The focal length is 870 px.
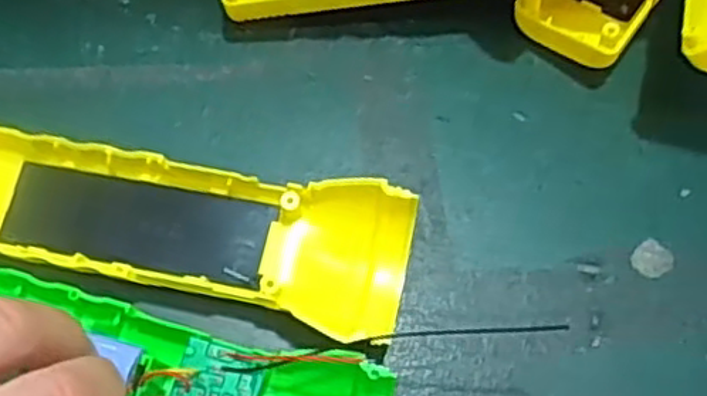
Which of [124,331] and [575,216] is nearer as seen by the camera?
[124,331]

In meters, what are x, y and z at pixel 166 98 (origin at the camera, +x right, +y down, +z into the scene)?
(-0.070, -0.037, 0.324)

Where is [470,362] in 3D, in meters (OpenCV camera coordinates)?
(0.040, 0.056, 0.296)

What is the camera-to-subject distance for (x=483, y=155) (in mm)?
321

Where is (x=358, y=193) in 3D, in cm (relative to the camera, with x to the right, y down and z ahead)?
(0.2, -0.1, 28.9)

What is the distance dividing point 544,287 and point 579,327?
1.8 cm

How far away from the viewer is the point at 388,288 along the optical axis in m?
0.297

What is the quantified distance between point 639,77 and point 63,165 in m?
0.216

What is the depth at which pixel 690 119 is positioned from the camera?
0.330 metres

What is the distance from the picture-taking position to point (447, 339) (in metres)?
0.299

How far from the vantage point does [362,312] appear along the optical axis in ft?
0.960

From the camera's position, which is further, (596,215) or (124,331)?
(596,215)

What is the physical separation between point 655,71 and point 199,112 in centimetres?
17.3

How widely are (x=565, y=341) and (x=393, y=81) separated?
0.370 feet

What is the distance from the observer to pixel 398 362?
29.7cm

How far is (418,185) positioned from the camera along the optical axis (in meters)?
0.315

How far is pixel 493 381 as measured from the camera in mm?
294

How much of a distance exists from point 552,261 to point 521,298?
1.7 cm

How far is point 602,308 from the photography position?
0.994 feet

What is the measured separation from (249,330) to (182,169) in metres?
0.059
